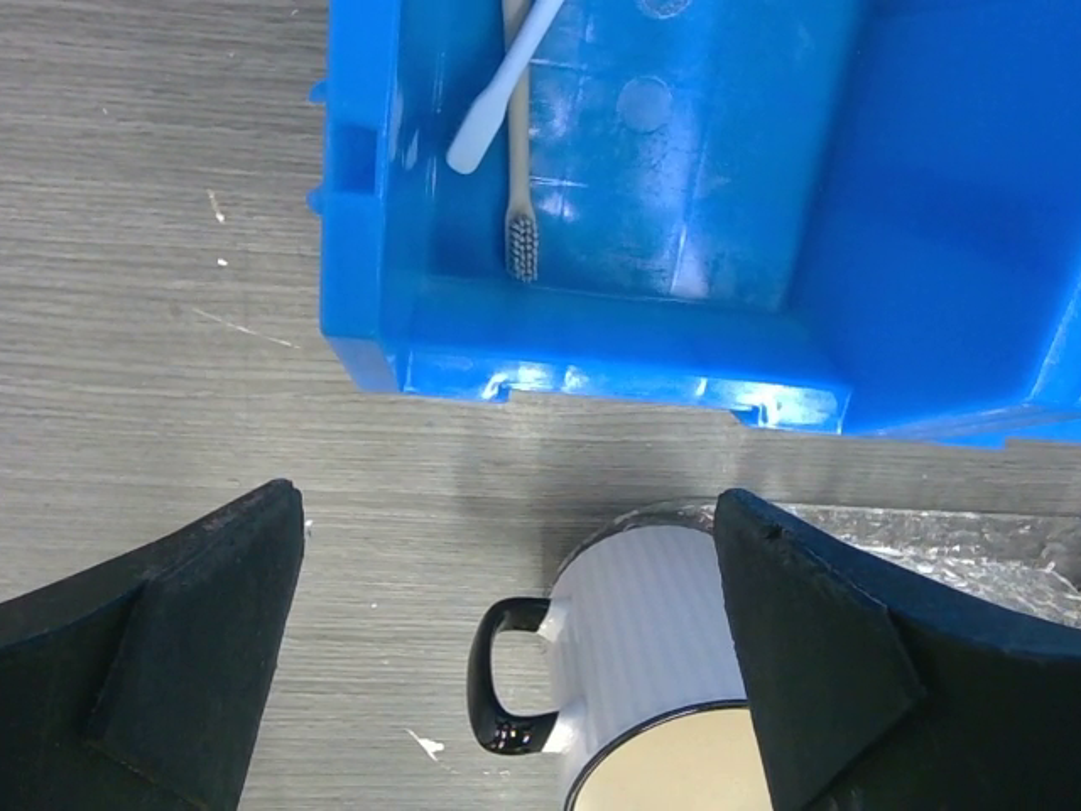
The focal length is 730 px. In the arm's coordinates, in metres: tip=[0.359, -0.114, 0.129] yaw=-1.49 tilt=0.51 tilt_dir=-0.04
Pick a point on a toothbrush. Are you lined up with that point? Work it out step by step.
Toothbrush: at (485, 114)
Spot straight below the gripper: (495, 401)
Gap right in the picture ≈ 0.000 m
Gap up in the picture ≈ 0.074 m
Picture right, in the arm's axes = (cos(yaw), sin(yaw)) = (cos(-1.49), sin(-1.49)) = (0.081, -0.997)
Picture up, in the arm's axes = (-sin(yaw), cos(yaw)) = (0.997, 0.081)
Move = gap right × picture right + gap up × picture up = 0.000 × (0.081, -0.997) + 0.074 × (0.997, 0.081) = (0.074, 0.006) m
Target = tip + move = (0.359, -0.114) + (0.074, 0.006) = (0.433, -0.108) m
Distance to move = √(0.074² + 0.006²) = 0.074 m
Lined up (within 0.02 m)? 0.074 ≥ 0.02, so no
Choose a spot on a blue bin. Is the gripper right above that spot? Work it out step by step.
Blue bin: at (879, 195)
Spot straight below the gripper: (495, 401)
Gap right in the picture ≈ 0.109 m
Gap up in the picture ≈ 0.053 m
Picture right, in the arm's axes = (cos(yaw), sin(yaw)) = (cos(-1.49), sin(-1.49)) = (0.081, -0.997)
Picture up, in the arm's axes = (-sin(yaw), cos(yaw)) = (0.997, 0.081)
Move = gap right × picture right + gap up × picture up = 0.109 × (0.081, -0.997) + 0.053 × (0.997, 0.081) = (0.062, -0.104) m
Target = tip + move = (0.359, -0.114) + (0.062, -0.104) = (0.421, -0.218) m
Distance to move = √(0.062² + (-0.104)²) = 0.121 m
Lined up (within 0.02 m)? 0.121 ≥ 0.02, so no
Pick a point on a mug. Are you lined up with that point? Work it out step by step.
Mug: at (646, 734)
Spot straight below the gripper: (495, 401)
Gap right in the picture ≈ 0.038 m
Gap up in the picture ≈ -0.082 m
Picture right, in the arm's axes = (cos(yaw), sin(yaw)) = (cos(-1.49), sin(-1.49)) = (0.081, -0.997)
Picture up, in the arm's axes = (-sin(yaw), cos(yaw)) = (0.997, 0.081)
Move = gap right × picture right + gap up × picture up = 0.038 × (0.081, -0.997) + (-0.082) × (0.997, 0.081) = (-0.079, -0.045) m
Target = tip + move = (0.359, -0.114) + (-0.079, -0.045) = (0.280, -0.159) m
Distance to move = √((-0.079)² + (-0.045)²) = 0.091 m
Lined up (within 0.02 m)? 0.091 ≥ 0.02, so no
